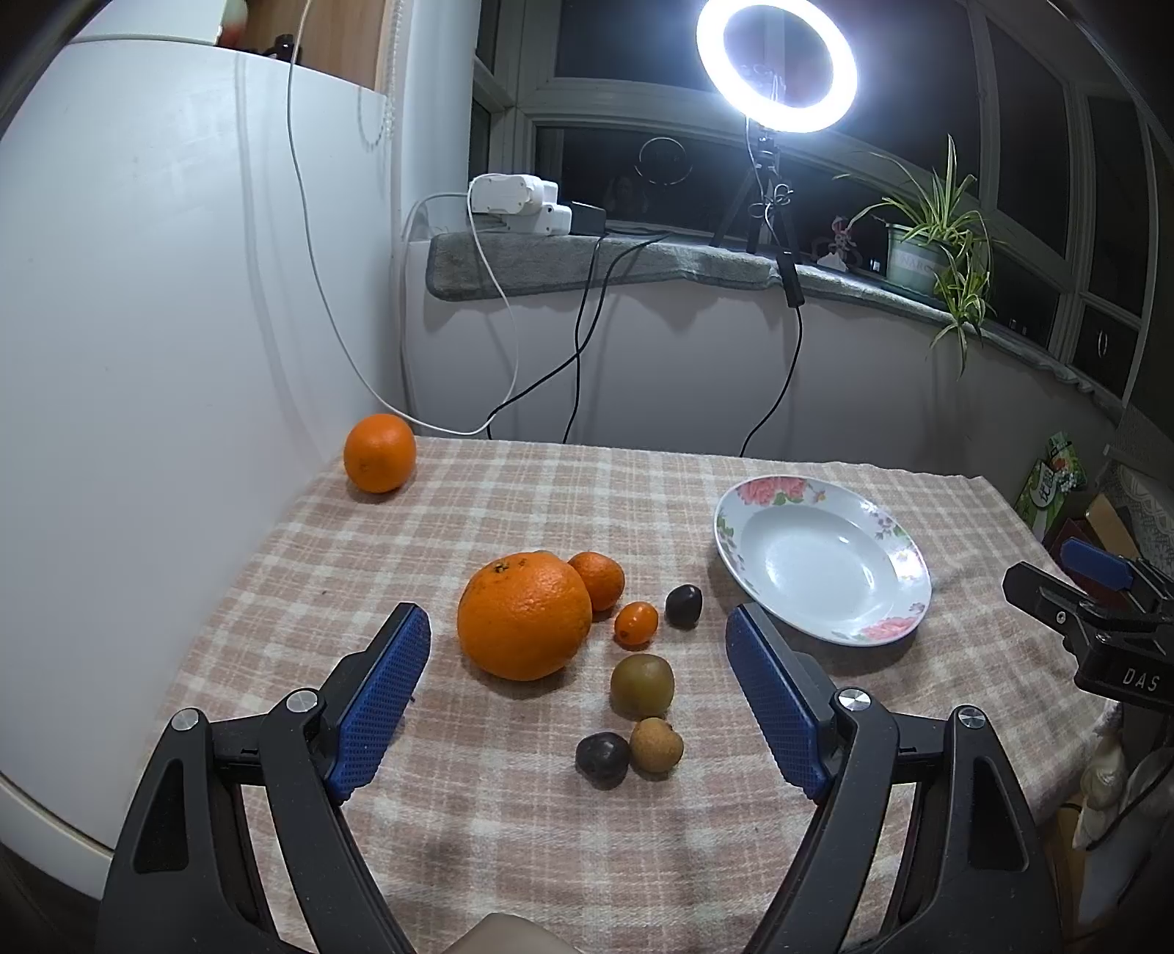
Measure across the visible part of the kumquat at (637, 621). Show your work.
Real size ≈ 3.0 cm
Edge pixels: (624, 648), (647, 602)
Size in pixels = sqrt((647 - 624)^2 + (648 - 602)^2) = 51 px
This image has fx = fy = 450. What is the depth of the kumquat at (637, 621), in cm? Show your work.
Depth = focal length * real size / size in pixels = 450 * 3.0 / 51 = 26.5 cm
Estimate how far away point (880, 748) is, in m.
0.05
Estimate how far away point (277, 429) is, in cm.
32.1
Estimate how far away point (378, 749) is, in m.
0.07
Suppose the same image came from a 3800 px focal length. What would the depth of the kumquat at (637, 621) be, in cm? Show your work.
Depth = focal length * real size / size in pixels = 3800 * 3.0 / 51 = 223.5 cm
